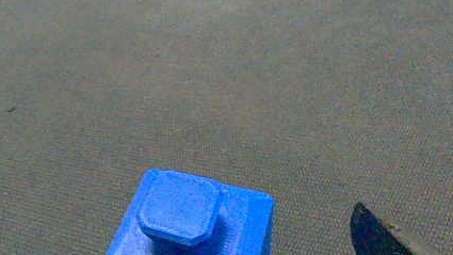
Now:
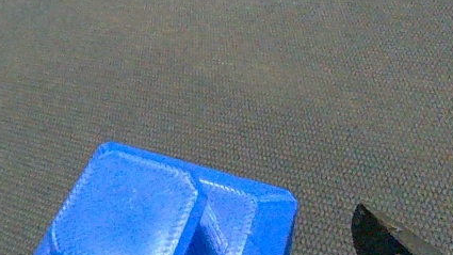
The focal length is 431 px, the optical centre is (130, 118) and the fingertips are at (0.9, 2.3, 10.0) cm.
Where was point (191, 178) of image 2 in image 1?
[214, 185]
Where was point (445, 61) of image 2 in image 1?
[378, 107]
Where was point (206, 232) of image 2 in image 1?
[221, 218]
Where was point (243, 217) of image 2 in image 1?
[242, 209]
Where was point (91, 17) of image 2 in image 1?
[104, 73]
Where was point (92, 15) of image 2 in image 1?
[105, 71]
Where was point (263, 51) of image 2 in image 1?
[245, 101]
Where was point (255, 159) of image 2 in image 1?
[243, 183]
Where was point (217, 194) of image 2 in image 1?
[226, 196]
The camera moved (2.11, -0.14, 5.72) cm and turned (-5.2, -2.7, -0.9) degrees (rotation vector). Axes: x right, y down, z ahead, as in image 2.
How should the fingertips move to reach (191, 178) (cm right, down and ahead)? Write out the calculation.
In image 1: (214, 185)
Lens distortion: small
Corrected for the turn = (214, 185) rotated by (5.2, 2.7, 0.9) degrees = (234, 147)
Parallax in x = 234 - 191 = 43 px
Pixels from centre = 234 - 130 = 104 px
Depth = (focal length · move right - pixels from centre · move ahead) / parallax = (431 · 2.11 - 104 · 5.72) / 43 = (909.41 - 594.88) / 43 = 314.53 / 43 = 7.3 cm
Right of the camera = (x - centre x) · depth / focal length = (191 - 130) · 7.3 / 431 = 1.0 cm
Down from the camera = (y - centre y) · depth / focal length = (178 - 118) · 7.3 / 431 = 1.0 cm
Offset = (right, down, depth) - fingertips = (1.0, 1.0, 7.3) - (0.9, 2.3, 10.0) = (0.1, -1.3, -2.7) cm
Would the fingertips close on that exact spot? no
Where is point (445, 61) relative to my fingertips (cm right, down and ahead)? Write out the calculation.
In image 1: (378, 107)
Lens distortion: small
Corrected for the turn = (378, 107) rotated by (5.2, 2.7, 0.9) degrees = (408, 71)
Parallax in x = 408 - 445 = -37 px
Pixels from centre = 408 - 130 = 278 px
Depth = (focal length · move right - pixels from centre · move ahead) / parallax = (431 · 2.11 - 278 · 5.72) / (-37) = (909.41 - 1590.16) / (-37) = -680.75 / (-37) = 18.4 cm
Right of the camera ≈ 13.7 cm
Down from the camera ≈ -2.5 cm
Offset = (right, down, depth) - fingertips = (13.7, -2.5, 18.4) - (0.9, 2.3, 10.0) = (12.8, -4.8, 8.4) cm
Would the fingertips close on that exact spot? no
